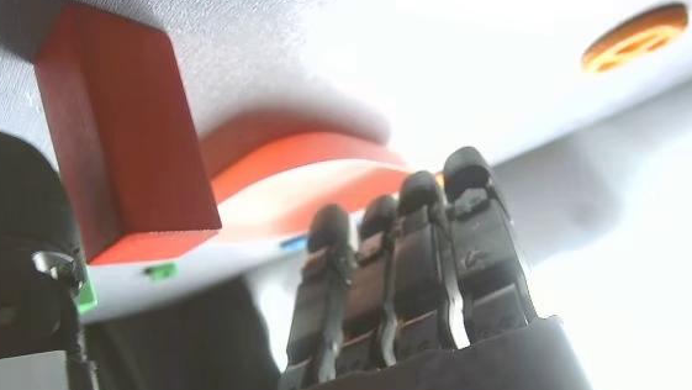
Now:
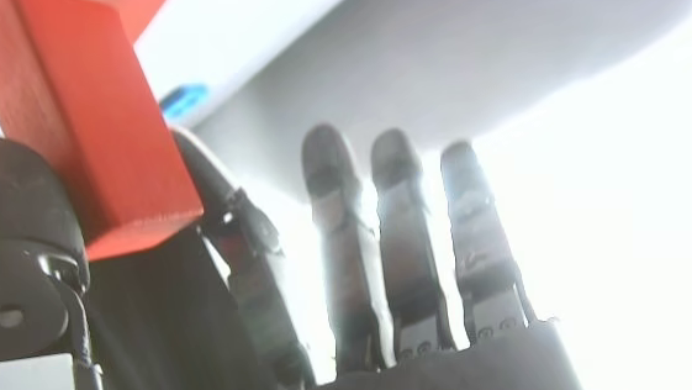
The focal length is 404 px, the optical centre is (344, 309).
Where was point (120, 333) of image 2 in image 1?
out of view
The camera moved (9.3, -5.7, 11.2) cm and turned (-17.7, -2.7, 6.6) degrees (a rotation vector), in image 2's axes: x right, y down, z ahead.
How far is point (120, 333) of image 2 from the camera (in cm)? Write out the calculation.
Match in image 1: out of view, so can't triangulate
Depth by eye ~ 70.3 cm
